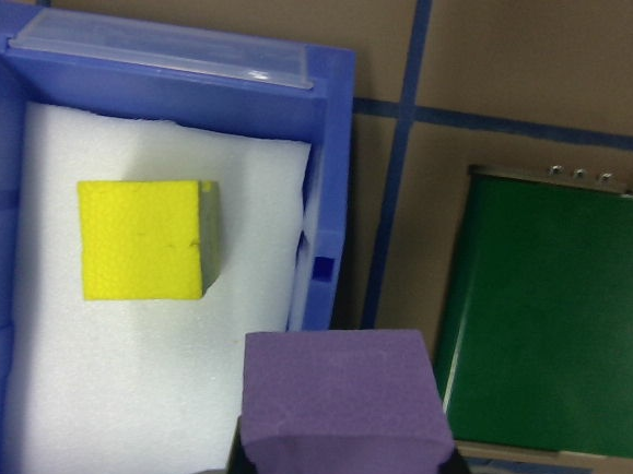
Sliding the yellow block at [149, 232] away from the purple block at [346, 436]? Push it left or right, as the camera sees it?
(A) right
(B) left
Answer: (B) left
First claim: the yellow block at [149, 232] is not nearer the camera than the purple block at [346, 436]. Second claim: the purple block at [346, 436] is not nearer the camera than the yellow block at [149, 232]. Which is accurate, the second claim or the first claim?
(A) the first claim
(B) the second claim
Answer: (A) the first claim
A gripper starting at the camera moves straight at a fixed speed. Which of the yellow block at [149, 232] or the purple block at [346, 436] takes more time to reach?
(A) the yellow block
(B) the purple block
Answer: (A) the yellow block
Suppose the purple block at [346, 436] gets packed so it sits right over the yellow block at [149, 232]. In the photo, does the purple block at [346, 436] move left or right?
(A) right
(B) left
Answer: (B) left
